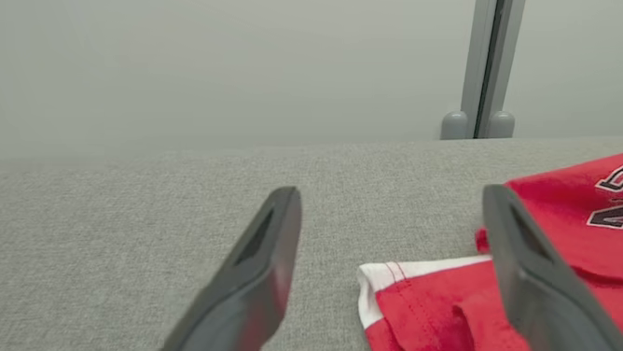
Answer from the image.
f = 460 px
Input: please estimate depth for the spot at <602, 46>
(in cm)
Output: About 60.1 cm.
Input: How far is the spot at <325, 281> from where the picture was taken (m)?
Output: About 0.224 m.
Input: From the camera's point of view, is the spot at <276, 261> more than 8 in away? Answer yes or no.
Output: No.
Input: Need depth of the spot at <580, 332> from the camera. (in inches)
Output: About 2.5 in.
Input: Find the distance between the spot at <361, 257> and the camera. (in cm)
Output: About 23.6 cm.
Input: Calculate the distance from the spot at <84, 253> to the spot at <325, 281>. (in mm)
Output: About 127 mm.
